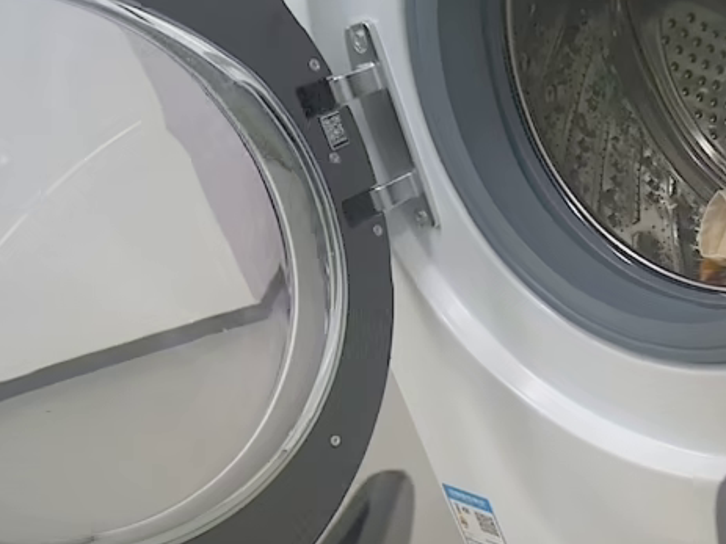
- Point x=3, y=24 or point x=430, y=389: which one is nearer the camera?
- point x=3, y=24
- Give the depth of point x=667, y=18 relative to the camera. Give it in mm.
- 793 mm
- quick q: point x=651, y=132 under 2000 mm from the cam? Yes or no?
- yes
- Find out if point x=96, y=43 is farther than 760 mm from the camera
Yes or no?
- no
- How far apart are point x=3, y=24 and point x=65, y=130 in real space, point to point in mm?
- 57 mm
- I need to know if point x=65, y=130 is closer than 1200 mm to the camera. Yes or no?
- yes
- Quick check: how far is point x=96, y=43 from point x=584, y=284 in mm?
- 320 mm
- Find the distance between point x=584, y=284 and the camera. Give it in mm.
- 528 mm
